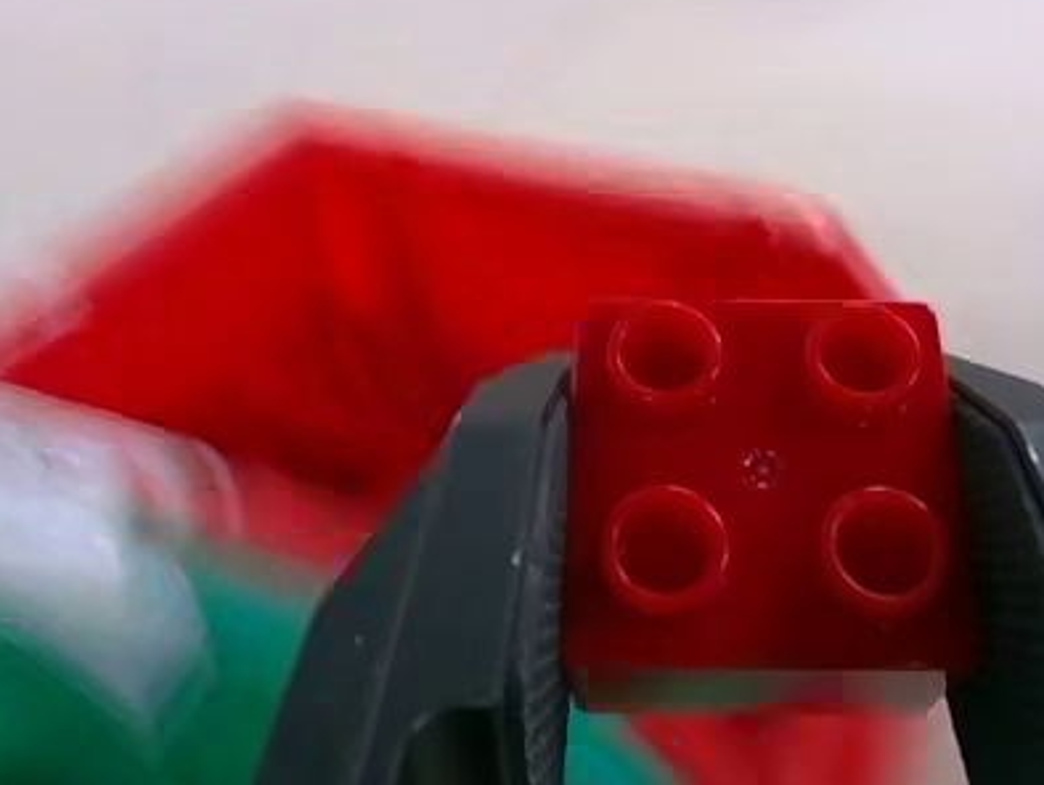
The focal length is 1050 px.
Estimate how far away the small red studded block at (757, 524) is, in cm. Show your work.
Actual size ≈ 3.2 cm
Edges: (738, 301), (771, 671)
Size in pixels = √((771 − 738)² + (671 − 301)²) = 371 px
Distance = focal length × actual size ÷ size in pixels = 1050 × 3.2 ÷ 371 = 9.1 cm
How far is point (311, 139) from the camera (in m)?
0.26
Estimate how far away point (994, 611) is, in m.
0.08
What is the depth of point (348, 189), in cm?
26.3
